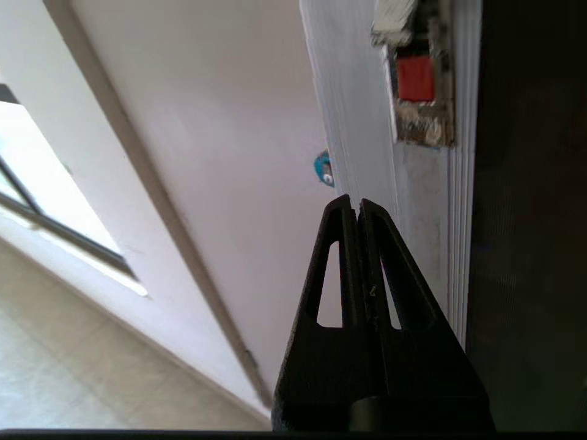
Of the two, the point at column 66, row 122 and the point at column 54, row 252, which is closest to the camera?
the point at column 66, row 122
depth from camera for the point at column 126, row 383
A rough figure will do.
about 1811 millimetres
How distant is the point at column 54, row 252 from the point at column 126, row 383? A rough figure will do.
about 774 millimetres
Estimate how far the point at column 206, row 162 lies from the point at column 24, row 47 in the physical scene. A rough figure will do.
about 457 millimetres
Compute the norm of the vector from the point at column 293, row 233 to the point at column 280, row 177. A rough figure will do.
about 113 millimetres
